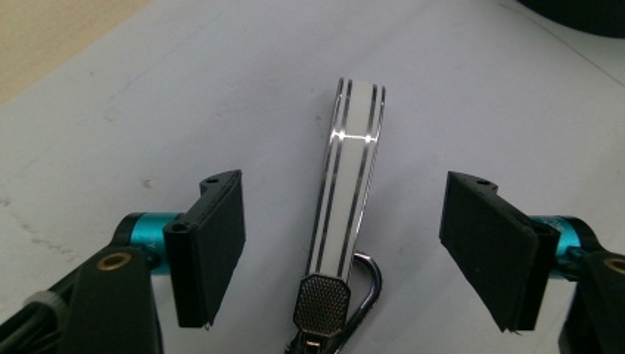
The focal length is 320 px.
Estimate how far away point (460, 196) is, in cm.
8.7
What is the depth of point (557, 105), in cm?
13.6
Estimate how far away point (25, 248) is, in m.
0.114
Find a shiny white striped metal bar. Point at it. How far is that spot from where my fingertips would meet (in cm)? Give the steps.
Where the fingertips would meet: at (339, 198), depth: about 11.4 cm
Shiny white striped metal bar: at (358, 105), depth: about 12.0 cm
Forward = object depth - fingertip depth = 12.0 - 11.4 = 0.6 cm
Right of the fingertips: about 0.8 cm
Down from the fingertips: about -3.4 cm
Distance = sqrt(forward^2 + right^2 + down^2) = sqrt(0.6^2 + 0.8^2 + (-3.4)^2) = 3.5 cm
